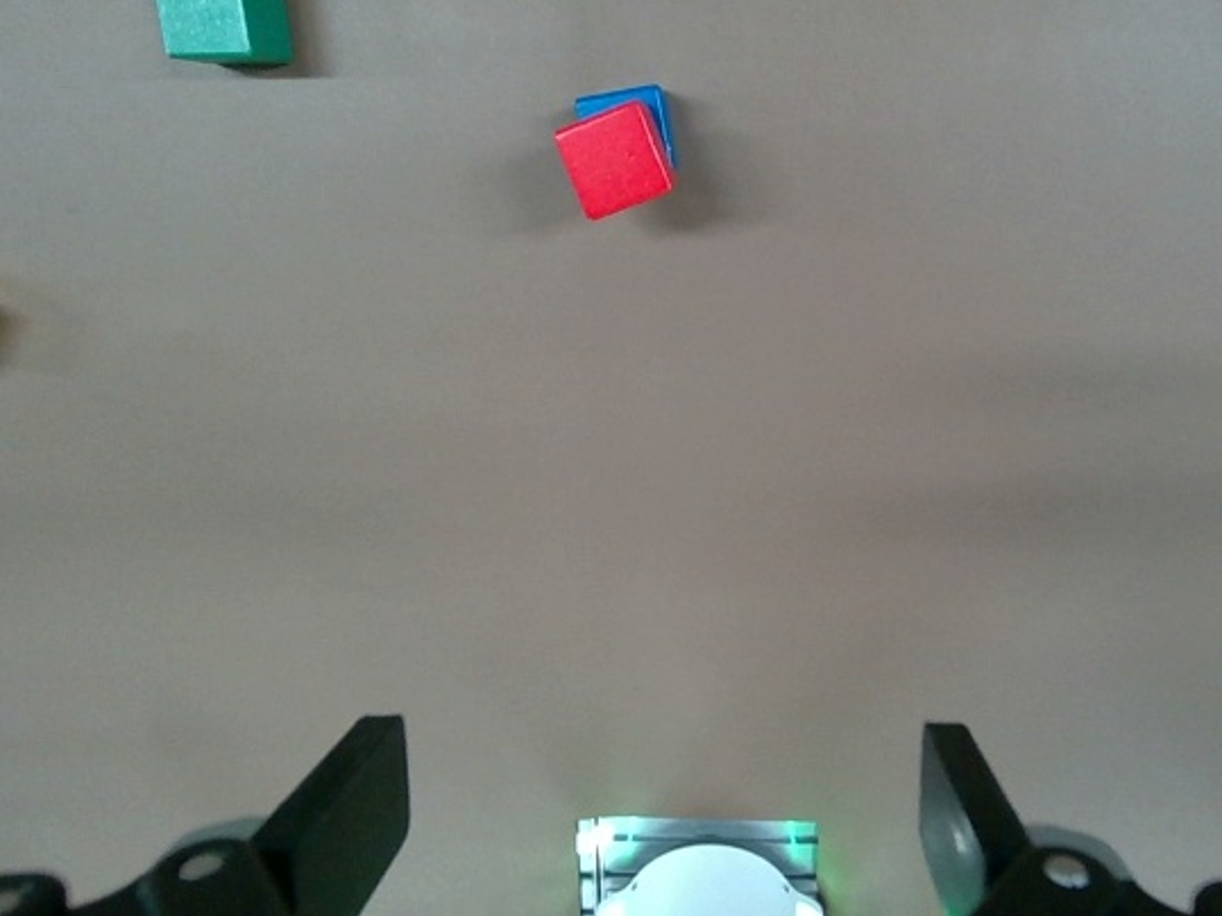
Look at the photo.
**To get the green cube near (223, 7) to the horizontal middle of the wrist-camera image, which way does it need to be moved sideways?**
right

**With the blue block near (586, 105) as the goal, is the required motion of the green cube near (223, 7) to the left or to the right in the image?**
right

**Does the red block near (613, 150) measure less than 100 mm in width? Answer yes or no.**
yes

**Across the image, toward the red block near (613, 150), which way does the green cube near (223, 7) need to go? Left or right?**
right

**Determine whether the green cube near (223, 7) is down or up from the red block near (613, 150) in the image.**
up

